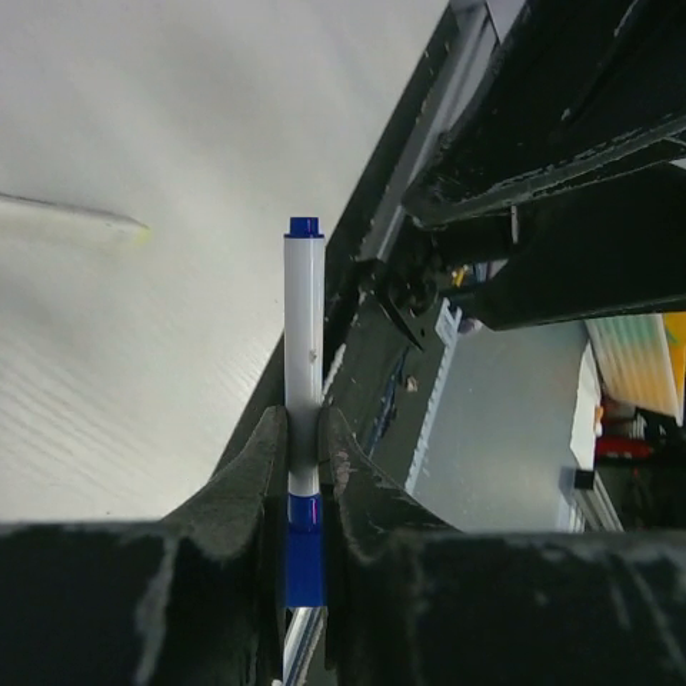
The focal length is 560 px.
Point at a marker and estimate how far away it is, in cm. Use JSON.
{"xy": [305, 243], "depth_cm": 13.0}
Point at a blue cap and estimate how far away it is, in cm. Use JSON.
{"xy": [305, 508], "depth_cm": 14.6}
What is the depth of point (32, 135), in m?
0.211
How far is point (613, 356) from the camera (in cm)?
83.4
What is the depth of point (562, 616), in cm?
3.1
